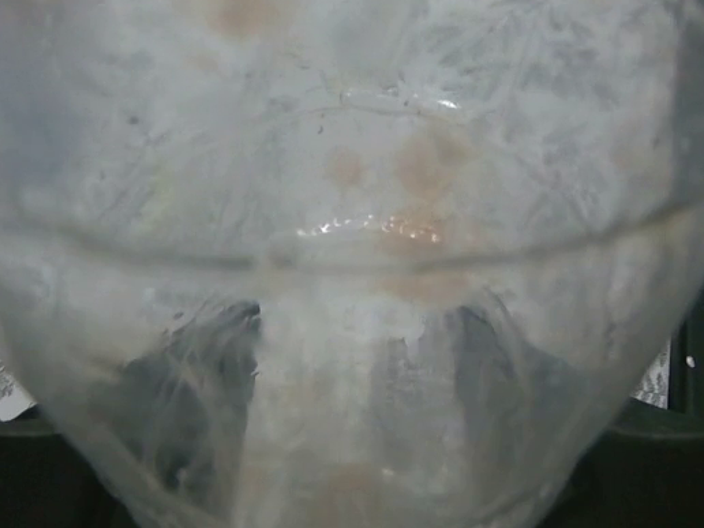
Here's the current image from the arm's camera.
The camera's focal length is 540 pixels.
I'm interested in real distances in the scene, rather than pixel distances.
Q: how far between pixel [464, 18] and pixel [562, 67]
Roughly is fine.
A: The vector from pixel [464, 18] to pixel [562, 67] has a length of 2 inches.
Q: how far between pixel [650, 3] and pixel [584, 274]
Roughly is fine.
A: The vector from pixel [650, 3] to pixel [584, 274] has a length of 7 inches.
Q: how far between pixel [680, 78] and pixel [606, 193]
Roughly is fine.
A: The vector from pixel [680, 78] to pixel [606, 193] has a length of 4 inches.
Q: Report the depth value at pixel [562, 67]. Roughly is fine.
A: The z-distance from the camera to pixel [562, 67] is 11 inches.
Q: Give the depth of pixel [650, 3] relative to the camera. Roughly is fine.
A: The distance between the lens and pixel [650, 3] is 11 inches.
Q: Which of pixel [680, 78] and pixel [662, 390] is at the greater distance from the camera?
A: Comparing how far pixel [680, 78] and pixel [662, 390] are from the camera, the farther is pixel [680, 78].
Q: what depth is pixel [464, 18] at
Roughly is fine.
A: The distance between the camera and pixel [464, 18] comes out to 11 inches.
